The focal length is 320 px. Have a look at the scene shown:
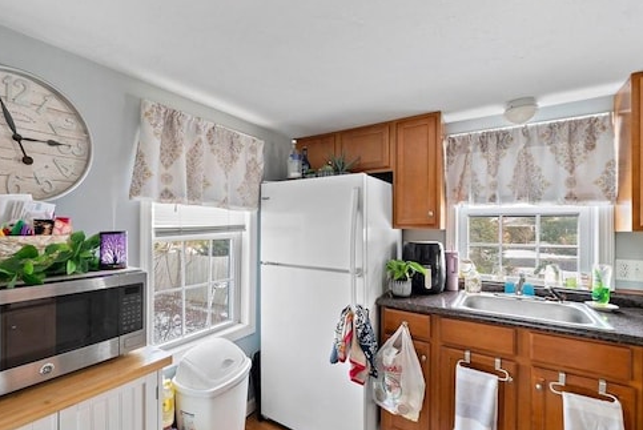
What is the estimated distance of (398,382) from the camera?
189 cm

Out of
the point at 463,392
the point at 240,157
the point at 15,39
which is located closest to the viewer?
the point at 15,39

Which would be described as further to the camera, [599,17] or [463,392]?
[463,392]

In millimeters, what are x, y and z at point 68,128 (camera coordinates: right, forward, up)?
(-1128, 1310, 382)

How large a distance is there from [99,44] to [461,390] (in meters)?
2.47

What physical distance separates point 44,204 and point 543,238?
277cm

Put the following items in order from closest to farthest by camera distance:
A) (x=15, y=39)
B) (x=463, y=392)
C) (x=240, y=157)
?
(x=15, y=39), (x=463, y=392), (x=240, y=157)

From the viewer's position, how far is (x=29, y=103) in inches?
46.8

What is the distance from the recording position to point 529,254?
234 cm

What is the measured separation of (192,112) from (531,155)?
2194 mm

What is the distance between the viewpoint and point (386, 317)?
2070 millimetres

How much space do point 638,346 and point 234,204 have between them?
2164 millimetres

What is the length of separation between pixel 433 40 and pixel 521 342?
60.3 inches

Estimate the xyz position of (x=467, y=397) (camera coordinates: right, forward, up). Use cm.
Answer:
(78, 179, -100)

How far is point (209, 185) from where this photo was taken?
1.96 m

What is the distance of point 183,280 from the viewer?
6.45 ft

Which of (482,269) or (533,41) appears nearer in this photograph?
(533,41)

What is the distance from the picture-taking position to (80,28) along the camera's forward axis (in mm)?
1197

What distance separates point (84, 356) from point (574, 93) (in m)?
2.73

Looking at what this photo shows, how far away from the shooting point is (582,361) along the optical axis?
1.62 meters

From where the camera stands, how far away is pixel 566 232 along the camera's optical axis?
88.9 inches

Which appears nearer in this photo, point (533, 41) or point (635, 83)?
point (533, 41)

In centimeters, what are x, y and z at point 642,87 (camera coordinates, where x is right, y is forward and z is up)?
(157, 179, 63)
